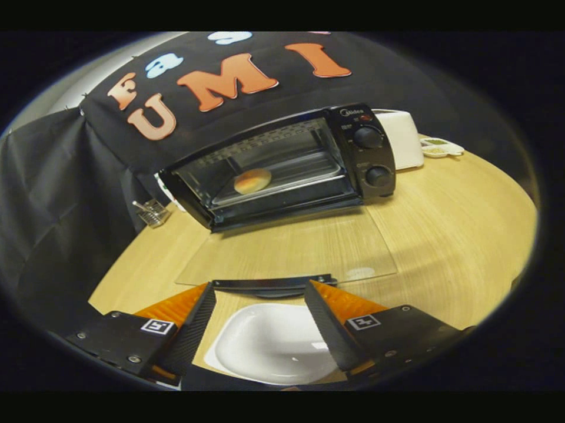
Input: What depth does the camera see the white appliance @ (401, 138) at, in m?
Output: 0.299 m.
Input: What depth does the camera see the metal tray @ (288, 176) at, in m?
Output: 0.330 m.
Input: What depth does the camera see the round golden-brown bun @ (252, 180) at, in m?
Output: 0.336 m.
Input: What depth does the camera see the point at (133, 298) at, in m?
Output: 0.305 m.
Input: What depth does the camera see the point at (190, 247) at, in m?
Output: 0.413 m.
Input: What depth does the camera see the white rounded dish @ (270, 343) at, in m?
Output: 0.160 m.
